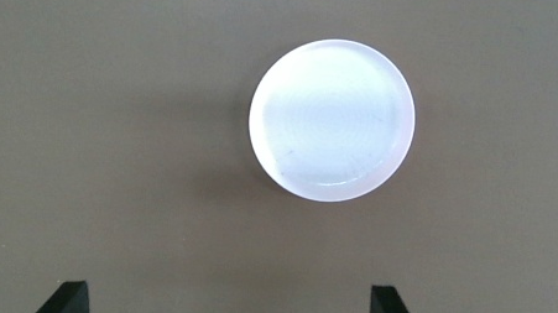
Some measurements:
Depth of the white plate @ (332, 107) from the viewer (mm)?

Approx. 545 mm.

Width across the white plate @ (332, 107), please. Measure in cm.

Approx. 18.5 cm.

